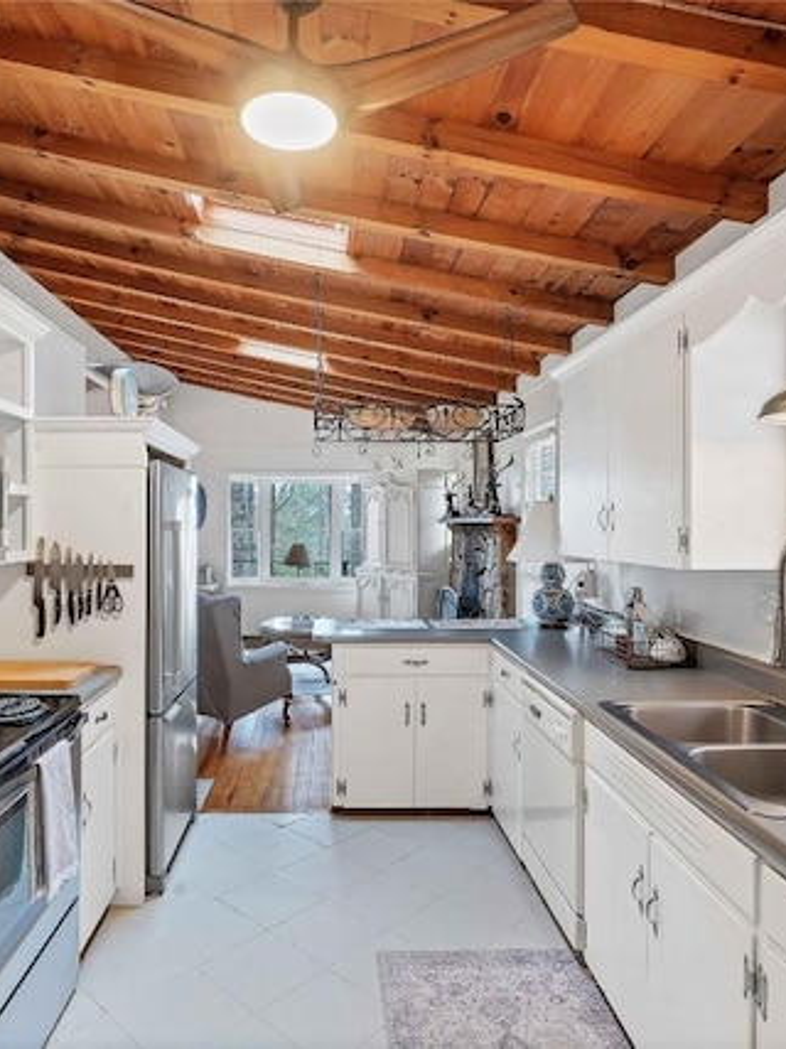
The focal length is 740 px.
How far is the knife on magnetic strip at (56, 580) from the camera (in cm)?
284.4
